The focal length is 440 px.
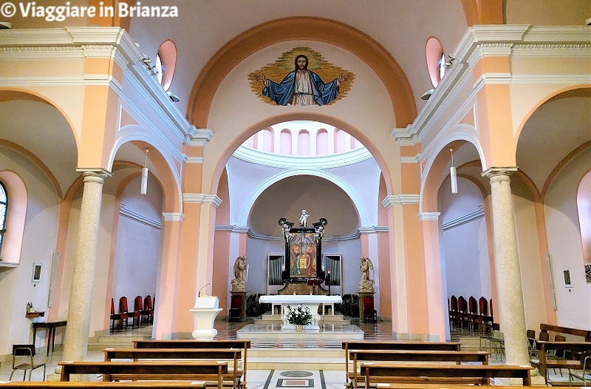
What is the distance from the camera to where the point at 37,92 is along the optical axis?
7355mm

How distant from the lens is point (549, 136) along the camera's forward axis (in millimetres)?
10031

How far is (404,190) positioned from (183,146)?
603cm

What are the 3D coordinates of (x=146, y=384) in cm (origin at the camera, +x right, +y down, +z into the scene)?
(-133, 169, 394)

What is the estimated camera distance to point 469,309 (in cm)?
1498

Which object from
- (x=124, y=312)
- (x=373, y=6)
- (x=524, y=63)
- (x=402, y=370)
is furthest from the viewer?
(x=124, y=312)

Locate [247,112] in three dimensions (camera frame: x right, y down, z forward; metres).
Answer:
(-1.37, -2.32, 12.54)

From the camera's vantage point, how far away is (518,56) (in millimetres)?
7395

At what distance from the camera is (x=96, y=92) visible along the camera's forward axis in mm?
7332

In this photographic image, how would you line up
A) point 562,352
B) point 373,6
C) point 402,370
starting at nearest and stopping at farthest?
point 402,370, point 562,352, point 373,6

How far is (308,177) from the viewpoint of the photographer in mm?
21297

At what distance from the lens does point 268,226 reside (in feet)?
70.7

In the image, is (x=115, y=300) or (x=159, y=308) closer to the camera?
(x=159, y=308)

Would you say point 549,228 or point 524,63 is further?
point 549,228

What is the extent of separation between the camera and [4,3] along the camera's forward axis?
7844 mm

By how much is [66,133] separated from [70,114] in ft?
9.37

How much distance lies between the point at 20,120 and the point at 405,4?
340 inches

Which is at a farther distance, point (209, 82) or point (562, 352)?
point (209, 82)

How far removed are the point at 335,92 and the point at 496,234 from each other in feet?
22.6

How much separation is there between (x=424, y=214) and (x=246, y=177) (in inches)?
383

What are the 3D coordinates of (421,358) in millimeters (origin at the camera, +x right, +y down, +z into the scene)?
(1692, 2198, 5930)

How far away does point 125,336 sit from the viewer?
12.0 m

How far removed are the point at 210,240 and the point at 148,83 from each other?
4.56 metres
